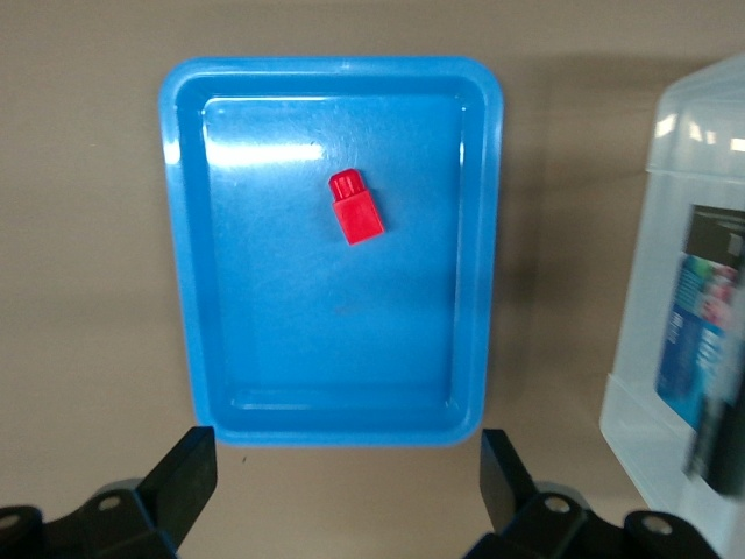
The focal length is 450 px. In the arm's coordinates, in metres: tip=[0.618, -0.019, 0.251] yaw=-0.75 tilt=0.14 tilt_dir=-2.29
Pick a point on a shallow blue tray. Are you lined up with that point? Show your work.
Shallow blue tray: pixel (324, 340)
Where the gripper would land: (363, 290)
Error right in the image: about -0.038 m
Error up in the image: about -0.048 m
Image right, in the arm's axes = (cos(yaw), sin(yaw)) = (cos(-0.75), sin(-0.75)) = (0.732, -0.682)
Image up, in the arm's axes = (-sin(yaw), cos(yaw)) = (0.682, 0.732)
Move = error right * image right + error up * image up = -0.038 * (0.732, -0.682) + (-0.048) * (0.682, 0.732) = (-0.061, -0.009) m
Goal = tip + move = (0.618, -0.019) + (-0.061, -0.009) = (0.557, -0.028) m
Distance to move = sqrt((-0.061)^2 + (-0.009)^2) = 0.062 m
Lined up (within 0.02 m)? 0.062 >= 0.02, so no
